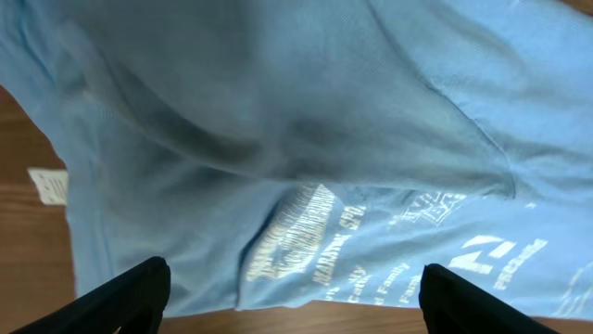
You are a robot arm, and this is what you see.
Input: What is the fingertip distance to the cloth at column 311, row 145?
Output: 8.7 centimetres.
